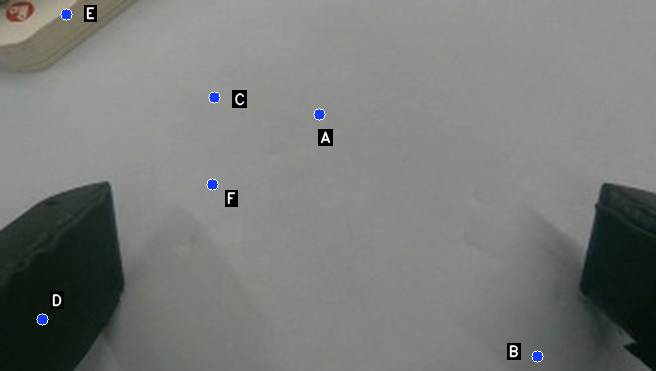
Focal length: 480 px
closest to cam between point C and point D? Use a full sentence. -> Of point C and point D, the shallower in depth is point D.
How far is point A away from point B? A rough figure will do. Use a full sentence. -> Point B lies at a distance from point A of about 7 cm.
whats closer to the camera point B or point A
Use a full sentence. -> Of point B and point A, the shallower in depth is point B.
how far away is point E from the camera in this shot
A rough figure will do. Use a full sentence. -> Point E lies at roughly 11 cm from the camera.
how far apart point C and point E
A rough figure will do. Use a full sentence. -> The real-world distance between point C and point E is approximately 4 cm.
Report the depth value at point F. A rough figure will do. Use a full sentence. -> Point F appears at a camera distance of 11 cm.
